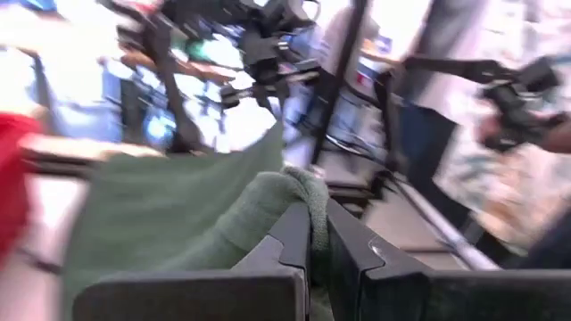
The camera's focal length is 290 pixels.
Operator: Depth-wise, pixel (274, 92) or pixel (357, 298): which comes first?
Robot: pixel (357, 298)
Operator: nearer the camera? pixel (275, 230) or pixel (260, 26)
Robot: pixel (275, 230)
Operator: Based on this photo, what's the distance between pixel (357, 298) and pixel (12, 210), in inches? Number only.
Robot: 23.7
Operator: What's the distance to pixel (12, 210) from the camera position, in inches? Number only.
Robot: 17.9
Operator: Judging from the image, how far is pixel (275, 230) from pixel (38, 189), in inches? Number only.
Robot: 30.3
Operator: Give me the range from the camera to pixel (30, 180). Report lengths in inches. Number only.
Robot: 19.7
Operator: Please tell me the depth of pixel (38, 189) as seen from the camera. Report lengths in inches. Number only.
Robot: 24.6
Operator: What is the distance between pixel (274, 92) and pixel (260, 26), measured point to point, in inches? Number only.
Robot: 5.0
